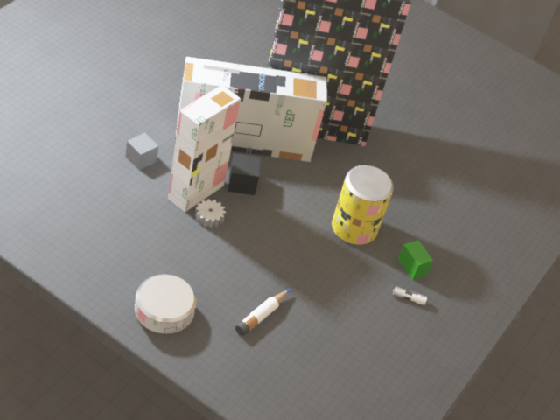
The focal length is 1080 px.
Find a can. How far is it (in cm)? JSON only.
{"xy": [165, 304], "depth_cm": 150.8}
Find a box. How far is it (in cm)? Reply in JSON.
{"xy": [203, 147], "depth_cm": 159.1}
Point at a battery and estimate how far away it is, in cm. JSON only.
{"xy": [409, 296], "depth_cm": 162.3}
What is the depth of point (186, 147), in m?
1.585
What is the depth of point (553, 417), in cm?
237.3
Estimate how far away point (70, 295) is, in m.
1.533
